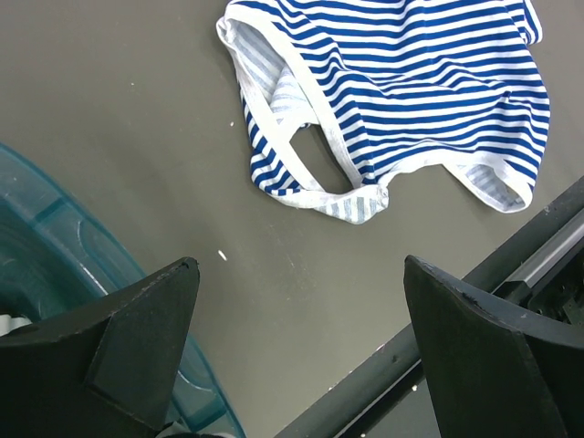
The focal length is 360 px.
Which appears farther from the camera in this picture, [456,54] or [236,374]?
[456,54]

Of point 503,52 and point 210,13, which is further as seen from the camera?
point 503,52

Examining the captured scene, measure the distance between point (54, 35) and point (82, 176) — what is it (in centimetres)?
8.8

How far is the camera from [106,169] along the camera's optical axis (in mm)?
213

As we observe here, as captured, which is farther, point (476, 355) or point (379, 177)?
point (379, 177)

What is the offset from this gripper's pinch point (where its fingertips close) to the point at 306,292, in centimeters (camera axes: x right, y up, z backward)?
(0.6, -3.2, -10.1)

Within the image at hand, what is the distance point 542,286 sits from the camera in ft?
1.066

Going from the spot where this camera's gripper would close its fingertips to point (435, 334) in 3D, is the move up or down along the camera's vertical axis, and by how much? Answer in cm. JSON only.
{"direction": "down", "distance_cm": 1.7}

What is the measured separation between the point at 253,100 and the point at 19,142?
0.138 m

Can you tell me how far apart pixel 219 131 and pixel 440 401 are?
0.658 ft

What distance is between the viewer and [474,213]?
0.318 m

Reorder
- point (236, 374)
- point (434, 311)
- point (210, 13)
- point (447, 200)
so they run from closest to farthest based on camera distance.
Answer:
point (434, 311) < point (236, 374) < point (210, 13) < point (447, 200)

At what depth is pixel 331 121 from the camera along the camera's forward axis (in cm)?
25.7

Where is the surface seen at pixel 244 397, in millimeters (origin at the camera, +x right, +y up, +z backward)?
(-34, -113, -225)

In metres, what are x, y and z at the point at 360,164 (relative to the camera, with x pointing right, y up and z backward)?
(0.046, 0.039, -0.256)

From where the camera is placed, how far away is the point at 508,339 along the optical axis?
0.073m

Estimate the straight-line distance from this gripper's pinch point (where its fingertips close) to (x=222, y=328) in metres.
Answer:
0.104

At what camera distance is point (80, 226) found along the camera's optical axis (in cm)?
13.2

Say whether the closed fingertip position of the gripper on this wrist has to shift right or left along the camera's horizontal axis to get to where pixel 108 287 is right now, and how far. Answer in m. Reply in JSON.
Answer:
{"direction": "left", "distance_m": 0.071}

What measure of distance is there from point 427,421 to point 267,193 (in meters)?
0.209

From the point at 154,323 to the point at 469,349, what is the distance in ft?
0.290

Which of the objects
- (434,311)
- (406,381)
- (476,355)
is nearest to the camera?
(476,355)

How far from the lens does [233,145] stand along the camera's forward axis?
0.800 ft

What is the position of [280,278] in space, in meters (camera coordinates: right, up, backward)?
(-0.011, -0.040, -0.244)

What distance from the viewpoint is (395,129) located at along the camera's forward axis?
10.64 inches

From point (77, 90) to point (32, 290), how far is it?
0.395 feet

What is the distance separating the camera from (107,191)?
211 millimetres
